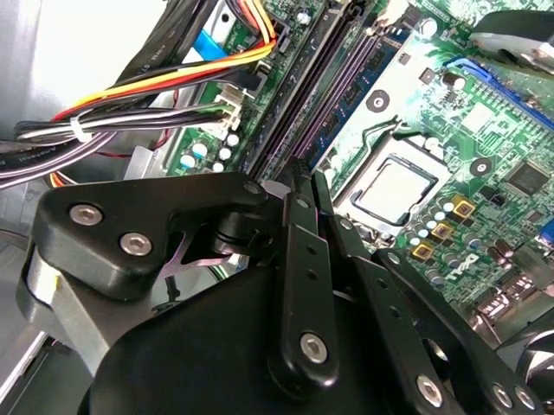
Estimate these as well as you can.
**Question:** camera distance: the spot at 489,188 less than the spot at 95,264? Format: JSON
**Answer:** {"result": false}

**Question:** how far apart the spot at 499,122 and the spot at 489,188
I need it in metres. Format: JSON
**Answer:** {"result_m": 0.041}

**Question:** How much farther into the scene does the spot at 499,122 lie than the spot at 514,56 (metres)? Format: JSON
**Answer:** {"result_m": 0.057}

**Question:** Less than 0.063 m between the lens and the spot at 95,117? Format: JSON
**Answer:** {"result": false}

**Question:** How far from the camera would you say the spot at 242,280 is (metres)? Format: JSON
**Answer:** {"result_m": 0.085}

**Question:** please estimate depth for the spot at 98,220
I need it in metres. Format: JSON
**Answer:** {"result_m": 0.077}

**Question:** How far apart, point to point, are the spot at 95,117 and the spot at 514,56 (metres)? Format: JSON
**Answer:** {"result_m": 0.155}

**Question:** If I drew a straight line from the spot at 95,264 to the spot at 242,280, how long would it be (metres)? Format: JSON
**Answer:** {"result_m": 0.033}

